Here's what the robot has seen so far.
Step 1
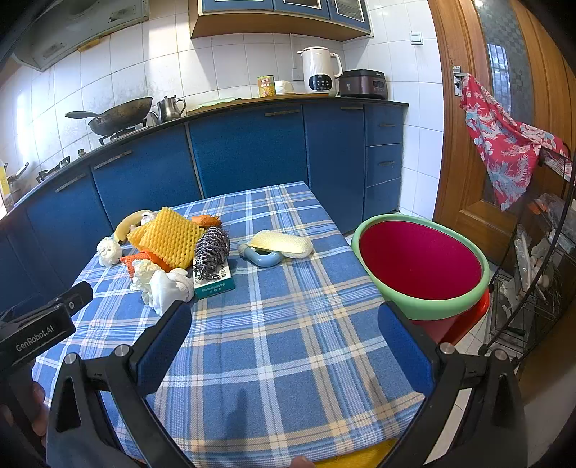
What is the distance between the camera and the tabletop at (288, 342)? 19.8 centimeters
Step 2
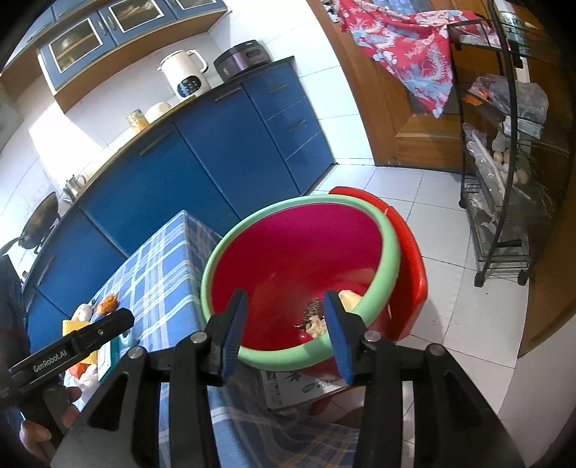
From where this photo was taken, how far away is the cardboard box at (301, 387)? 34.9 centimeters
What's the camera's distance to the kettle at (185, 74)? 72.6 centimeters
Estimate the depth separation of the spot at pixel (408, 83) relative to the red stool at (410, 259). 31.2 centimeters
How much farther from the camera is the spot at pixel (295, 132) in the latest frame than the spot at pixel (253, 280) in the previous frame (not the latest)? 83.6 centimeters
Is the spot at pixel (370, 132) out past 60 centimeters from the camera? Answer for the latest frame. yes
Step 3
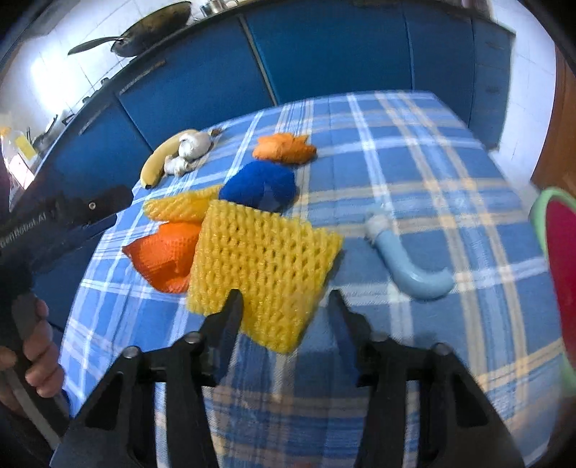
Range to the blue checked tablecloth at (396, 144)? 19.1 centimeters
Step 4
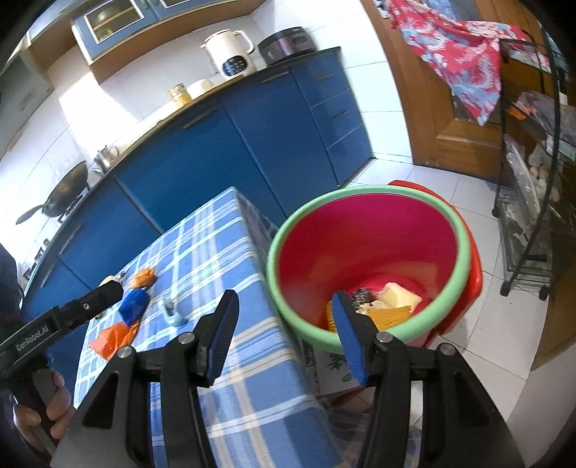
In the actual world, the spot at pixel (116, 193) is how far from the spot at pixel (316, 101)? 96.2 centimeters
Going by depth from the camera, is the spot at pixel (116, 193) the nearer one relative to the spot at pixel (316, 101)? yes
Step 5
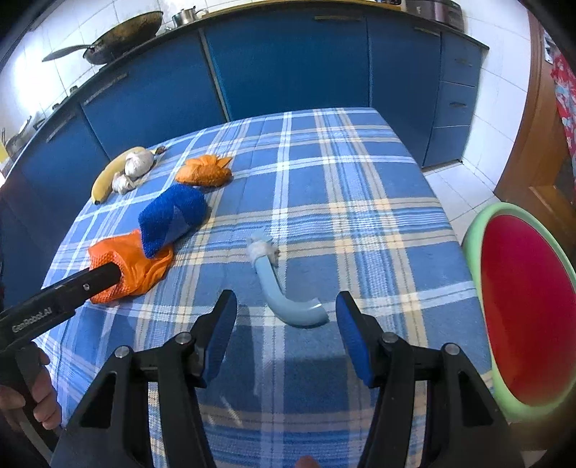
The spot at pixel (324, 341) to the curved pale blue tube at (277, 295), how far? 3.8 centimeters
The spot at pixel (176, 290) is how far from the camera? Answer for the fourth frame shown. 31.3 centimeters
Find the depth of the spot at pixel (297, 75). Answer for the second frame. 102.5 centimeters
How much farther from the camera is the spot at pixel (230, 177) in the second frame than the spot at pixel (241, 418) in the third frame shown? 82.8 centimeters
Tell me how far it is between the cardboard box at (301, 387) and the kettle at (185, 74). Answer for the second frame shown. 120.8 centimeters
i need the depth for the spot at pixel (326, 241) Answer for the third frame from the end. 13.0 centimeters
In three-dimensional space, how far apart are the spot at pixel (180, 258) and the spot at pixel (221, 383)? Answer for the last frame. 10.8 centimeters
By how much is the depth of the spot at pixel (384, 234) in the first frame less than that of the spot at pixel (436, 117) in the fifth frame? 30.2 centimeters
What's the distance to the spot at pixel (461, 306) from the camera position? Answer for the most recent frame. 10.7 centimeters
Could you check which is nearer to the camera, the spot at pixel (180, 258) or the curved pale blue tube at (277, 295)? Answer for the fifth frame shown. the curved pale blue tube at (277, 295)
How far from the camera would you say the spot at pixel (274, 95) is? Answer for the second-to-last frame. 80.4 centimeters
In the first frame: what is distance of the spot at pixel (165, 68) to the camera 79.3 centimeters
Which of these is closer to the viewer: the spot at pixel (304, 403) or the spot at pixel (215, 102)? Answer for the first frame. the spot at pixel (304, 403)
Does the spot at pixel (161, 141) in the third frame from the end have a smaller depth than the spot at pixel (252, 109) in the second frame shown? yes
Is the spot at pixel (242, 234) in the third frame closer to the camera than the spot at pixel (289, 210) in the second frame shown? yes
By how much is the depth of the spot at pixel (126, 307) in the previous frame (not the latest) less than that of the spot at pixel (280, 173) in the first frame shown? 60.8 centimeters
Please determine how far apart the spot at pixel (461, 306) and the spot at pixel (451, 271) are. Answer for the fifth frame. 2.7 centimeters
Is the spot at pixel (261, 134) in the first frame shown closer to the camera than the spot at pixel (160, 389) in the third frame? no
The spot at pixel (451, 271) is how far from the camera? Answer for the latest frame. 12.4 centimeters
